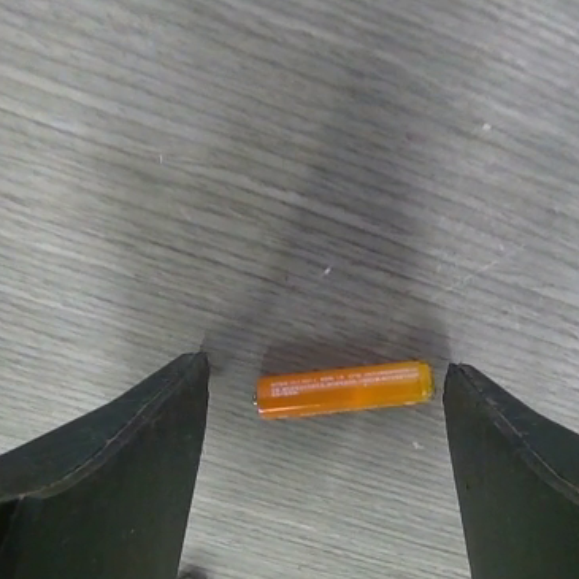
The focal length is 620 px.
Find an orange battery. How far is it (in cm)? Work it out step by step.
Location: (362, 387)
Edges: (255, 399), (432, 380)
Apparent size = sqrt((432 - 255)^2 + (399 - 380)^2) = 178 px
True size: about 4.2 cm
Depth = focal length * true size / apparent size = 620 * 4.2 / 178 = 14.6 cm
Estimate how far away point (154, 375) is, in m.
0.127
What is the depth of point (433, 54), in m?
0.134
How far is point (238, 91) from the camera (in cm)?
13.4
